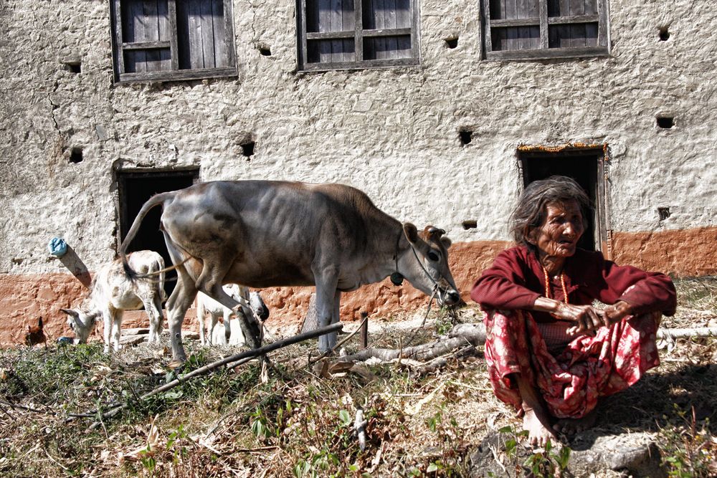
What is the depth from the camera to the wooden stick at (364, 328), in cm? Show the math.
Edge pixels: (364, 311), (363, 349)
Real size parallel to the image plane ≈ 31.7 cm
Apparent size = √((364 − 363)² + (349 − 311)²) = 38 px
Focal length ≈ 720 px
Depth = focal length × real size ÷ apparent size = 720 × 31.7 ÷ 38 = 600.6 cm
